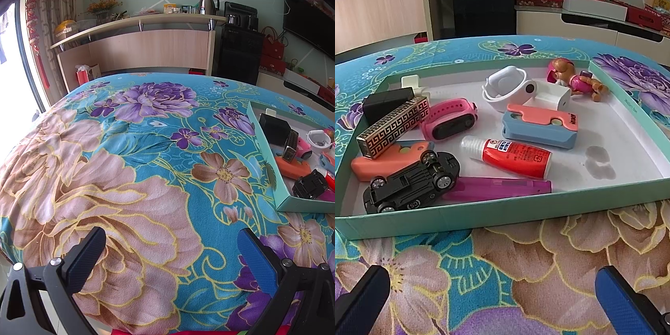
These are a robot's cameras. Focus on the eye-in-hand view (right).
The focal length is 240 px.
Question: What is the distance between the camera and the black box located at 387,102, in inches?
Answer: Approx. 8 in

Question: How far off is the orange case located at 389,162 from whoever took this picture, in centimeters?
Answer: Approx. 18 cm

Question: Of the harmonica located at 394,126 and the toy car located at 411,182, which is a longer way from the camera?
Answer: The harmonica

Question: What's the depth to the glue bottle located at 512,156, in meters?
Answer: Approx. 0.18 m

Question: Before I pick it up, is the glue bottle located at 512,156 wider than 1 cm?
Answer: Yes

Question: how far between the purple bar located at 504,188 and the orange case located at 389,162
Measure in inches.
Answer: Approx. 4 in

